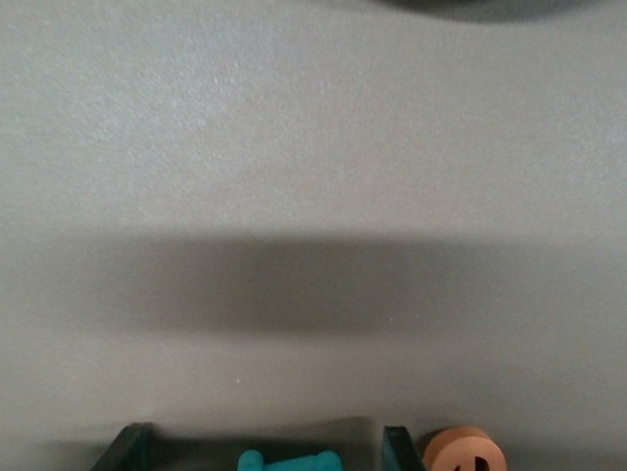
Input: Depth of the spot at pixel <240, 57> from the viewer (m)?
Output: About 0.140 m
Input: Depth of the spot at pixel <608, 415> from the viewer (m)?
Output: About 0.162 m
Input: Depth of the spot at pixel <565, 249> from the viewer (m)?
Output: About 0.156 m
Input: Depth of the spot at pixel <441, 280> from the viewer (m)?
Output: About 0.152 m
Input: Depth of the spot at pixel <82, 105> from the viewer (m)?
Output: About 0.136 m
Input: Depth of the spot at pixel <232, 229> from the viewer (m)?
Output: About 0.143 m
